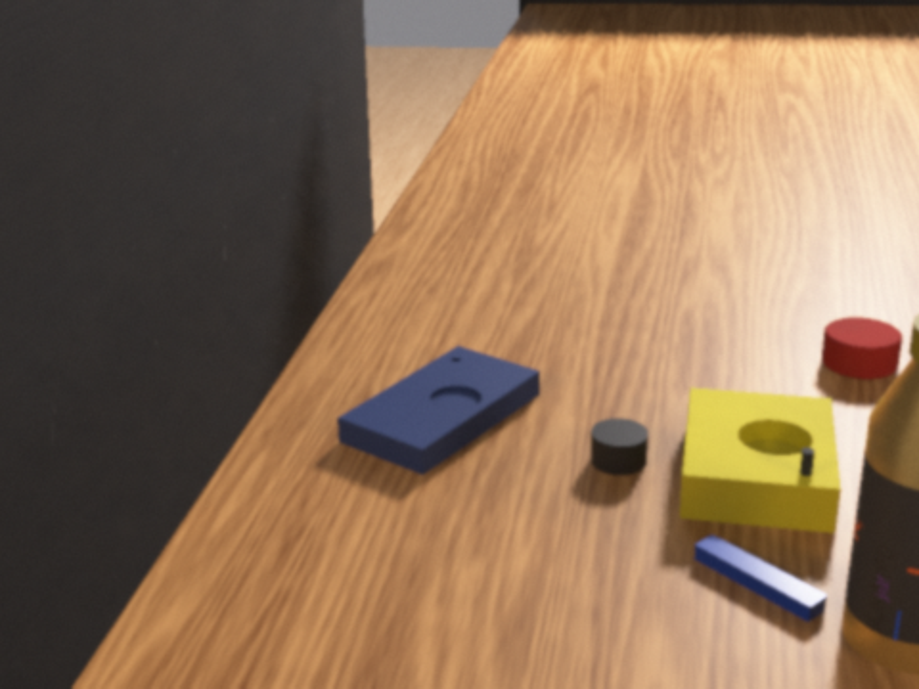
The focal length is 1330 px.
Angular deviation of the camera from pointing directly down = 64°
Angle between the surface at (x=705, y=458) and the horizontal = 0°
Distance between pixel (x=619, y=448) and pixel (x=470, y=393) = 4 inches
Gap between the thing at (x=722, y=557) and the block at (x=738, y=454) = 1 inch
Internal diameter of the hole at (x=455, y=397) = 1 inch
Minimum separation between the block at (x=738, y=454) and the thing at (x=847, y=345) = 3 inches
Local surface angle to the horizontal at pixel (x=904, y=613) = 90°
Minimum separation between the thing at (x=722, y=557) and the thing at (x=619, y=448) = 3 inches
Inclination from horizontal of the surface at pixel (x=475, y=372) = 0°
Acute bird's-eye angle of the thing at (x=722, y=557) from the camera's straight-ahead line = 41°
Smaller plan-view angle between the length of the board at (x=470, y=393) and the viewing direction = 37°
